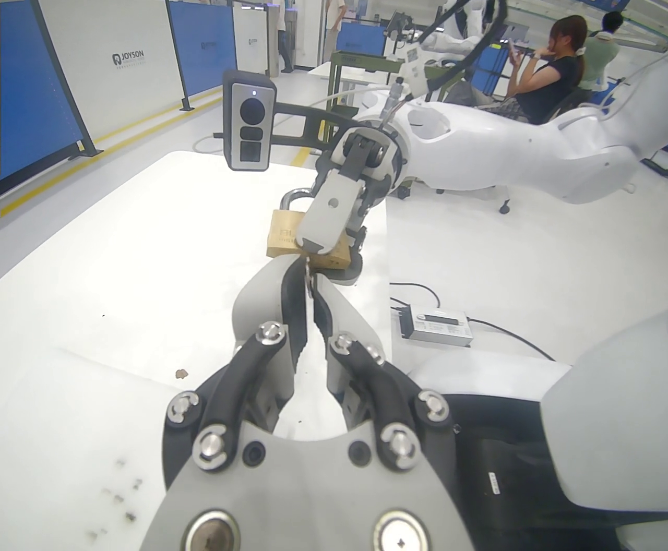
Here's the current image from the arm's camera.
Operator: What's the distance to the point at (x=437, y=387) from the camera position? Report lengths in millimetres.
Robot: 570 mm
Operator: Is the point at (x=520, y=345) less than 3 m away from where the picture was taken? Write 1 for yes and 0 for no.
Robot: 1
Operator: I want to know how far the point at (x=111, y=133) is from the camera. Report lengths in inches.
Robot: 84.4 in
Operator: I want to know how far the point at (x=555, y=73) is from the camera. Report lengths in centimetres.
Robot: 129.8 cm
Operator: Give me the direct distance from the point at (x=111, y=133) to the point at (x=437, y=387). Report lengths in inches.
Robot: 121.7 in
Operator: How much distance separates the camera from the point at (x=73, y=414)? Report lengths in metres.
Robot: 0.234 m
